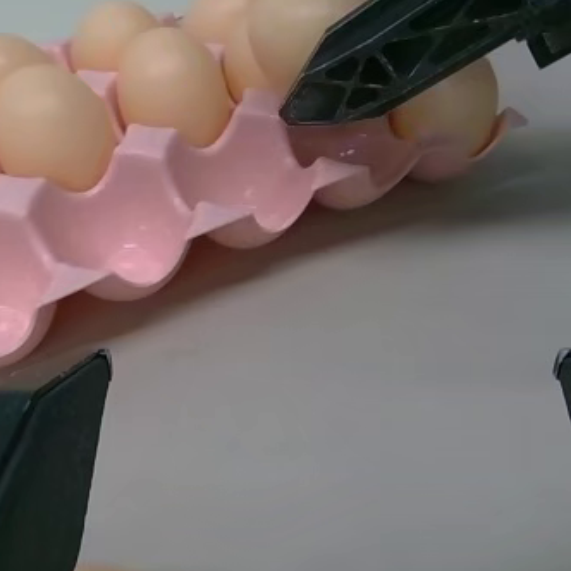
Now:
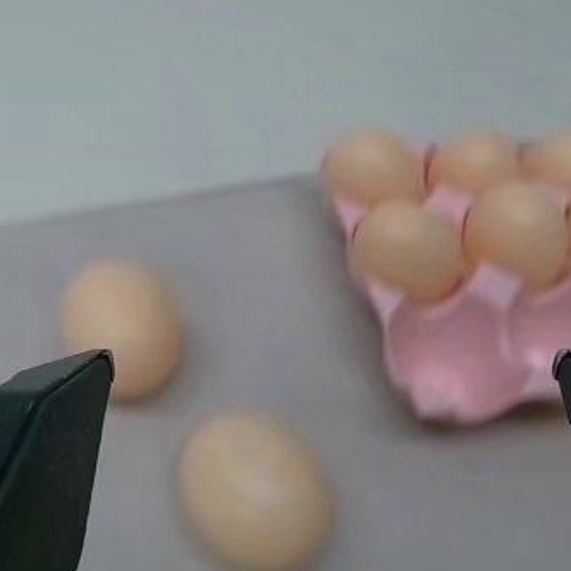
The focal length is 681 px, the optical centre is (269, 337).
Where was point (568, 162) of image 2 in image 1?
[99, 40]
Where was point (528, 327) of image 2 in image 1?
[81, 230]
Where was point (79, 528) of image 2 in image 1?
on the gripper
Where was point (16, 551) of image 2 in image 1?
on the gripper
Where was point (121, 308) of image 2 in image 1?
out of view
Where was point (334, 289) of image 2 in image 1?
out of view
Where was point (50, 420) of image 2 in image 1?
on the gripper
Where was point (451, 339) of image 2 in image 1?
out of view
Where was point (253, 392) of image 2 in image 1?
out of view
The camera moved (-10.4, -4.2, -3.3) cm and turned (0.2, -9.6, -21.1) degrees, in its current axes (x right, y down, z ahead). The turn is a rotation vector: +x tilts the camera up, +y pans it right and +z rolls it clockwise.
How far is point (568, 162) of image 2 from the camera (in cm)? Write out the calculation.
Match in image 1: (99, 40)
Lens distortion: small
Corrected for the turn = (99, 40) rotated by (-0.2, 9.6, 21.1) degrees = (329, 27)
Parallax in x = 329 - 568 = -239 px
Pixels from centre = 329 - 269 = 60 px
Depth = (focal length × move right - pixels from centre × move ahead) / parallax = (681 × (-10.4) - 60 × (-3.3)) / (-239) = (-7082.4 - (-198)) / (-239) = -6884.4 / (-239) = 28.8 cm
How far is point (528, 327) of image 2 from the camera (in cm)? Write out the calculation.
Match in image 1: (81, 230)
Lens distortion: small
Corrected for the turn = (81, 230) rotated by (-0.2, 9.6, 21.1) degrees = (246, 197)
Parallax in x = 246 - 528 = -282 px
Pixels from centre = 246 - 269 = -23 px
Depth = (focal length × move right - pixels from centre × move ahead) / parallax = (681 × (-10.4) - (-23) × (-3.3)) / (-282) = (-7082.4 - 75.9) / (-282) = -7158.3 / (-282) = 25.4 cm
